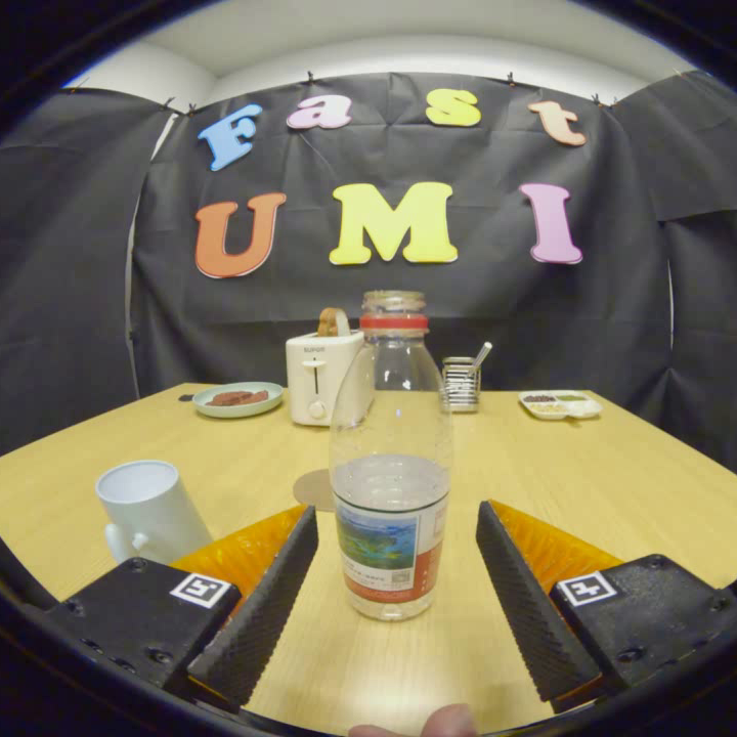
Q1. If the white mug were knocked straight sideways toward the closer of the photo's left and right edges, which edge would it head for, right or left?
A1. left

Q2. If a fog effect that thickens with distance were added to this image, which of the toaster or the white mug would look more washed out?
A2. the toaster

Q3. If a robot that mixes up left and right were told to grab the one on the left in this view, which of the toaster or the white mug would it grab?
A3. the toaster

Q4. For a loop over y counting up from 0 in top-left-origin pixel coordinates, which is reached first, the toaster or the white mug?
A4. the toaster

